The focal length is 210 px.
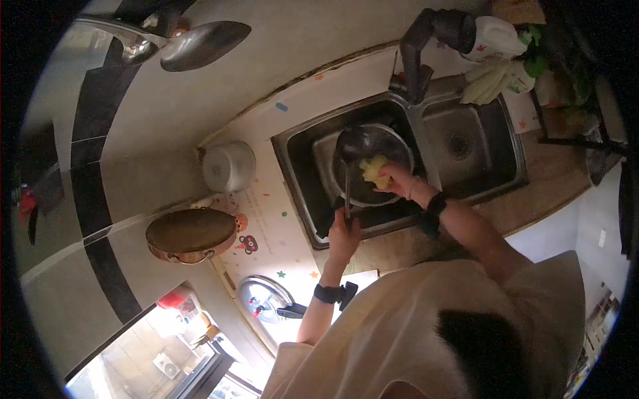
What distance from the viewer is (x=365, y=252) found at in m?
0.580

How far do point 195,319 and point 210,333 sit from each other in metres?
0.084

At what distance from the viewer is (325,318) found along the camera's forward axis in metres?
0.416

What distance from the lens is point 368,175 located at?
20.80 inches

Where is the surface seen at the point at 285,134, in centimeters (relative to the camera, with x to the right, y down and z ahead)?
(-10.8, -21.3, 55.2)

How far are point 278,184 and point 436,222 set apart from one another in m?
0.434

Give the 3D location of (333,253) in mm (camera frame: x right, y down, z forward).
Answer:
(21, 97, 436)

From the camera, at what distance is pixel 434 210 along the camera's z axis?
392 millimetres

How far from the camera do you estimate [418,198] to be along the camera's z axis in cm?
43.3

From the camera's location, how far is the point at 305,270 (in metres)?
0.635

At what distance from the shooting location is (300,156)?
0.744m

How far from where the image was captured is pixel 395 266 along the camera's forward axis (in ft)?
1.781

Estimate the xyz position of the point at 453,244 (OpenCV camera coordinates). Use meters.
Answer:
(0.273, 0.076, 0.365)

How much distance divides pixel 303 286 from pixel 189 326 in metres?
0.457

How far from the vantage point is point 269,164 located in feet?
1.890

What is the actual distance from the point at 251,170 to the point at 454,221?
563mm
